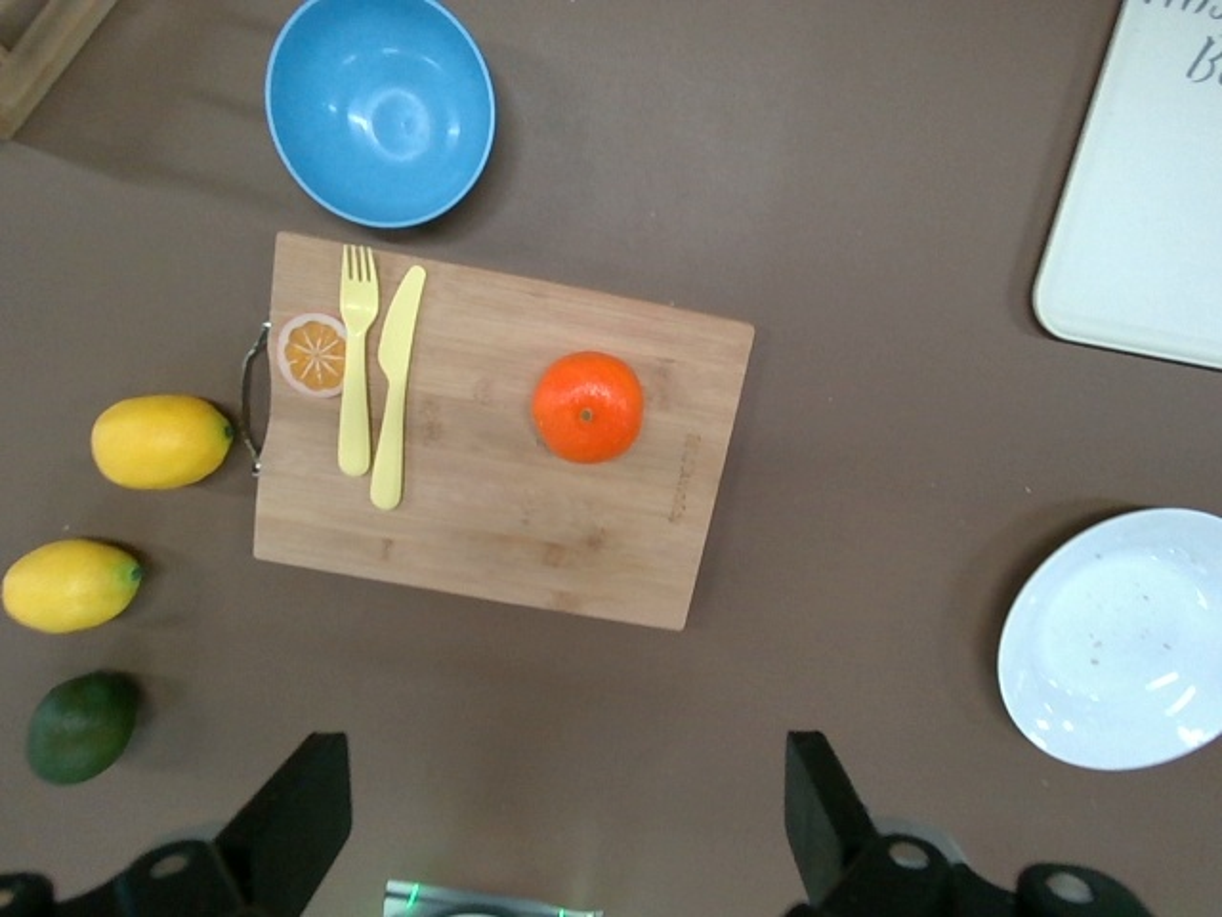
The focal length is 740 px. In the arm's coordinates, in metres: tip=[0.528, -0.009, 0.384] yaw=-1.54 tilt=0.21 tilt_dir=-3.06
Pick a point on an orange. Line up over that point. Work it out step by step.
Orange: at (587, 405)
Going straight down, the gripper lands at: (593, 417)
Offset right in the picture ~ -0.004 m
Offset up in the picture ~ 0.007 m
Picture right, in the arm's axes = (cos(yaw), sin(yaw)) = (cos(-1.54), sin(-1.54)) = (0.031, -1.000)
Picture up, in the arm's axes = (-sin(yaw), cos(yaw)) = (1.000, 0.031)
Move = offset right * picture right + offset up * picture up = -0.004 * (0.031, -1.000) + 0.007 * (1.000, 0.031) = (0.007, 0.004) m
New position = tip + move = (0.528, -0.009) + (0.007, 0.004) = (0.535, -0.005) m
Length of the move = sqrt(0.007**2 + 0.004**2) = 0.008 m
Lined up before moving (within 0.02 m)? 0.008 < 0.02, so yes
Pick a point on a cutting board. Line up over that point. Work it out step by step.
Cutting board: at (499, 520)
Going straight down, the gripper lands at: (593, 417)
Offset right in the picture ~ -0.074 m
Offset up in the picture ~ -0.090 m
Picture right, in the arm's axes = (cos(yaw), sin(yaw)) = (cos(-1.54), sin(-1.54)) = (0.031, -1.000)
Picture up, in the arm's axes = (-sin(yaw), cos(yaw)) = (1.000, 0.031)
Move = offset right * picture right + offset up * picture up = -0.074 * (0.031, -1.000) + (-0.090) * (1.000, 0.031) = (-0.092, 0.071) m
New position = tip + move = (0.528, -0.009) + (-0.092, 0.071) = (0.436, 0.062) m
Length of the move = sqrt((-0.092)**2 + 0.071**2) = 0.116 m
Lined up before moving (within 0.02 m)? 0.116 >= 0.02, so no
